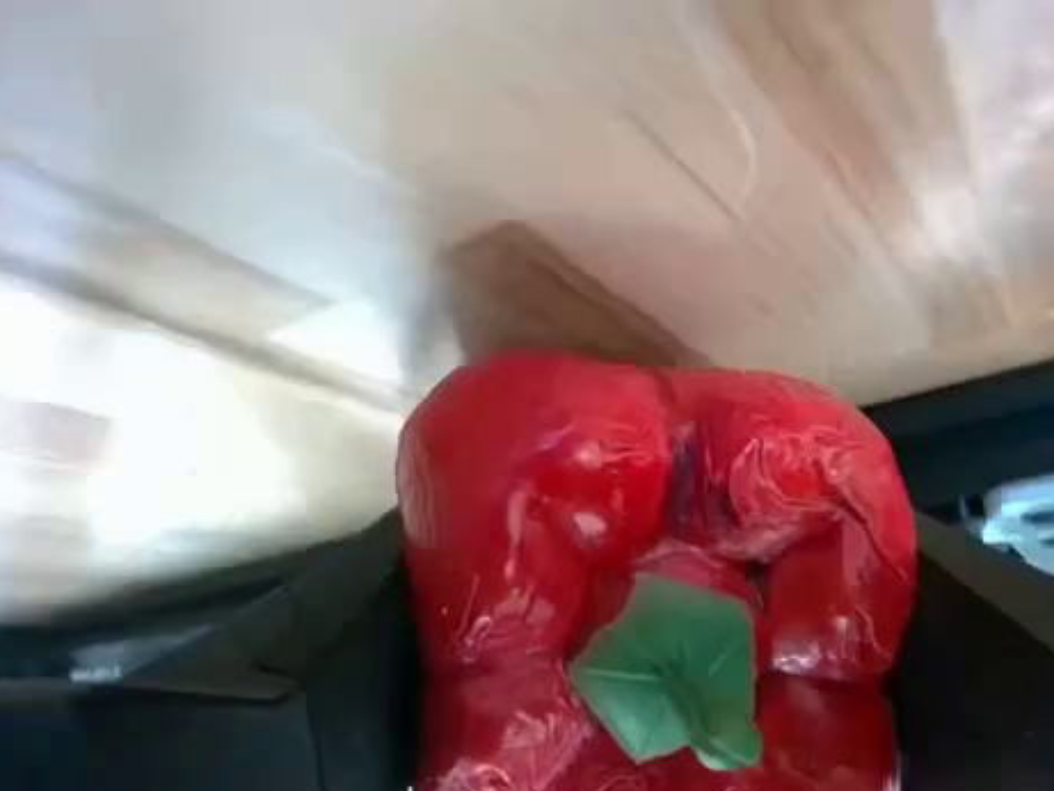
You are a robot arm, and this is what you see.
**Question:** Width across the stem cap, please. I need it in m. Answer in a sentence.
**Answer:** Side to side, the width of the stem cap is about 0.019 metres.

**Question:** How far is the red bell pepper from me, looking through this camera, in m? Answer in a sentence.
**Answer:** The red bell pepper lies at roughly 0.077 metres from the camera.

**Question:** What's the camera depth reading for the stem cap, in m? Answer in a sentence.
**Answer:** The stem cap is at a depth of 0.075 metres.

